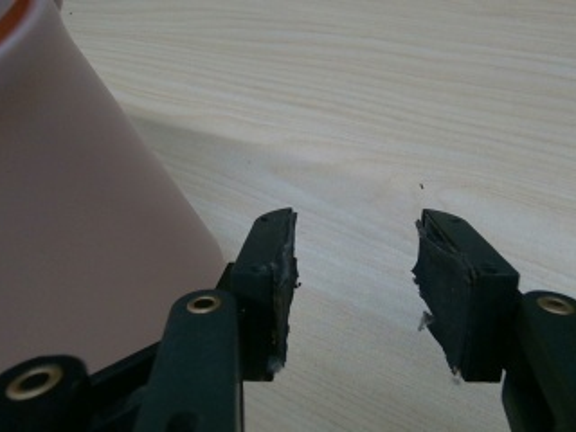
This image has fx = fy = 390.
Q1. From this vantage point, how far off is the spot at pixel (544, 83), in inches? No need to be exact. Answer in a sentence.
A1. The spot at pixel (544, 83) has a depth from the camera of 8 in.

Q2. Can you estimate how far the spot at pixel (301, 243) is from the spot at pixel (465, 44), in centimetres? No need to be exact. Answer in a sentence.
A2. A string stretched from the spot at pixel (465, 44) to the spot at pixel (301, 243) would measure 17 cm.

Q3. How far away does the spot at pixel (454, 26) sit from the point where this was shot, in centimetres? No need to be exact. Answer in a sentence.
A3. Measured from the camera, the spot at pixel (454, 26) is 25 cm away.

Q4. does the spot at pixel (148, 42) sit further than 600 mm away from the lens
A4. Nope.

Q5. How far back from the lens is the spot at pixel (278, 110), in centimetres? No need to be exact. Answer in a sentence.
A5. The camera is separated from the spot at pixel (278, 110) by 24 cm.

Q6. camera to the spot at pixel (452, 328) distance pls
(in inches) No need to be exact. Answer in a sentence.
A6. In camera coordinates, the spot at pixel (452, 328) has a depth of 3 in.

